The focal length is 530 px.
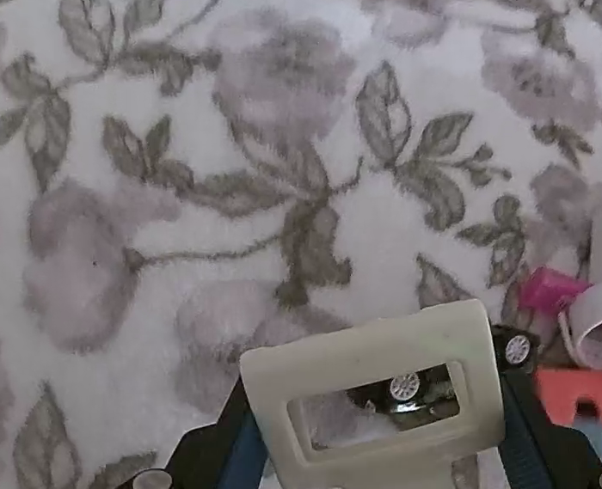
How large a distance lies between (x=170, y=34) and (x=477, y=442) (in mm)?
207

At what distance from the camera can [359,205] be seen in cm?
21.3

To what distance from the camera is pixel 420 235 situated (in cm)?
21.4

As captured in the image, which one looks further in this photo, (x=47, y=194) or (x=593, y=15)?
(x=593, y=15)

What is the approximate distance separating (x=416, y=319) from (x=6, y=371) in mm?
154

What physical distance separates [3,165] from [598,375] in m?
0.258

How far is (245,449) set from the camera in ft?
0.313

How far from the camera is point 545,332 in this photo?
0.211 m

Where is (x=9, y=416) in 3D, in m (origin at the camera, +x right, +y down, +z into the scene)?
(-0.110, 0.062, 0.168)

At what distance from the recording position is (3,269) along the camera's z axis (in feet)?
0.597

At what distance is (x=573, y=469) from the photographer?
74 millimetres

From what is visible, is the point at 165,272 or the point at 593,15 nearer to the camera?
the point at 165,272

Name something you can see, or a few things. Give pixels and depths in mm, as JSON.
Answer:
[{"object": "floral bedspread", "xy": [81, 88], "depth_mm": 209}, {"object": "black toy car", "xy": [416, 393], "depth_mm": 165}]

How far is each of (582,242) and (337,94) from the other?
5.34 inches

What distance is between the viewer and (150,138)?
20.7cm

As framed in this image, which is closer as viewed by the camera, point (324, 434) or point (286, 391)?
point (286, 391)

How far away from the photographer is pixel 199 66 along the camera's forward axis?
220mm

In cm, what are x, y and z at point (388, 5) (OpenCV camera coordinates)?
(4.1, -12.2, 24.7)
